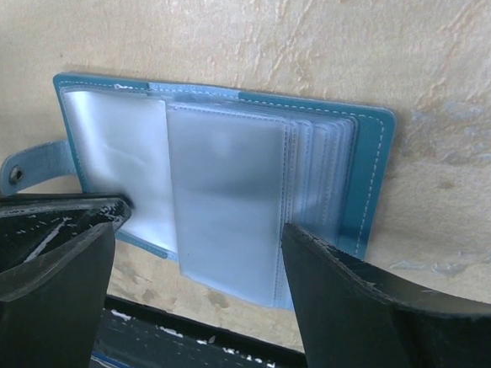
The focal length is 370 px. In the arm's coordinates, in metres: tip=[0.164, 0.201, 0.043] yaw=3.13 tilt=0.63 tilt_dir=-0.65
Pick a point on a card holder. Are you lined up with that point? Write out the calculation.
Card holder: at (230, 162)
Going straight down, the gripper lands at: (223, 209)
Error right in the picture ≈ 0.004 m
Error up in the picture ≈ 0.025 m
Picture right, in the arm's axes = (cos(yaw), sin(yaw)) = (cos(3.13), sin(3.13)) = (-1.000, 0.012)
Picture up, in the arm's axes = (-sin(yaw), cos(yaw)) = (-0.012, -1.000)
Move = error right * picture right + error up * picture up = 0.004 * (-1.000, 0.012) + 0.025 * (-0.012, -1.000) = (-0.004, -0.025) m
New position = tip + move = (0.164, 0.201) + (-0.004, -0.025) = (0.160, 0.176) m
Length of the move = sqrt((-0.004)^2 + (-0.025)^2) = 0.025 m
Lined up (within 0.02 m)? 0.025 >= 0.02, so no
